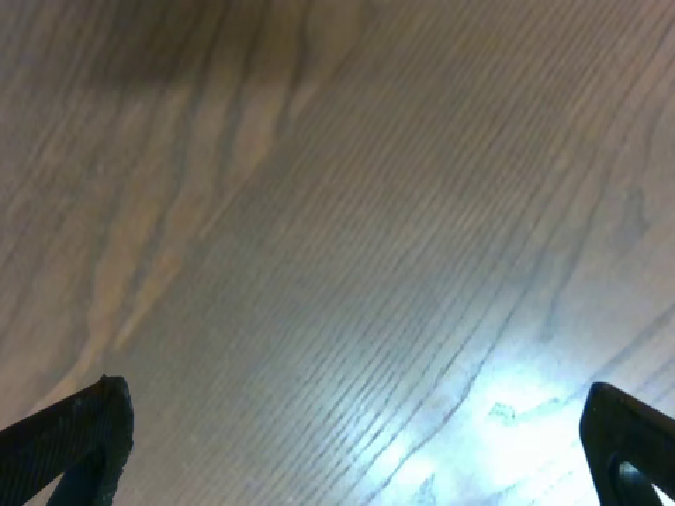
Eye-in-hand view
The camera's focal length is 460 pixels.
From where the picture was taken, the spot at pixel 603,253 is about 23.7 centimetres away.
Straight-line distance, the spot at pixel 252,79 to the spot at pixel 187,256: 9.5 centimetres.
Measured in 3D, the distance from the spot at pixel 549,277 to the spot at pixel 308,75 is 16.3 centimetres.
